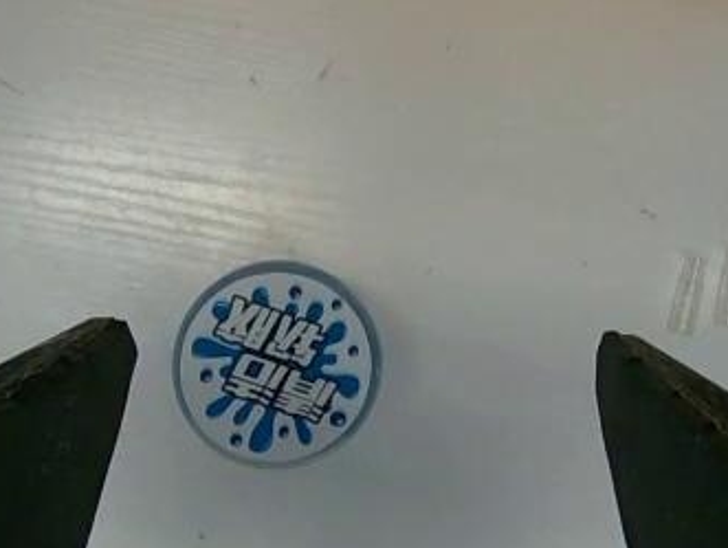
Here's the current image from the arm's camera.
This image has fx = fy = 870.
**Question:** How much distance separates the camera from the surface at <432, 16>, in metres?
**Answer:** Depth: 0.340 m.

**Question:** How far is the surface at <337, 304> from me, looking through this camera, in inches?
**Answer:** Roughly 10.5 in from the viewpoint.

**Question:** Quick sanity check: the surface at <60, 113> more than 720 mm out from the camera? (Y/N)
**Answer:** N

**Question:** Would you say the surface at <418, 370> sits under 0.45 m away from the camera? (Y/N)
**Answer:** Y

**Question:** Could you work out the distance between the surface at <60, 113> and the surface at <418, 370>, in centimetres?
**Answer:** Best guess: 16.8 cm.

